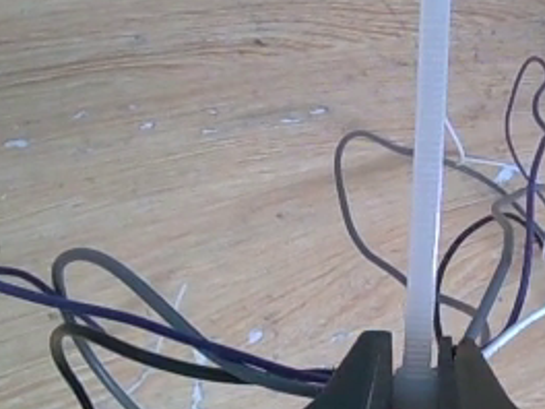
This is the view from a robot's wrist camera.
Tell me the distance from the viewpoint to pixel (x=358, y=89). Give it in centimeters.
~40.0 centimeters

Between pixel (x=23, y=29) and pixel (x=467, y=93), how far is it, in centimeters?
~21.1 centimeters

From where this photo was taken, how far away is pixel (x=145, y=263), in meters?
~0.353 meters

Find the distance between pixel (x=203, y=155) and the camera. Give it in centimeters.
~37.0 centimeters

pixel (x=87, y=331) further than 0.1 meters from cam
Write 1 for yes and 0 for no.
1

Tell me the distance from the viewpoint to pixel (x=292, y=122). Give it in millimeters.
~386 millimeters

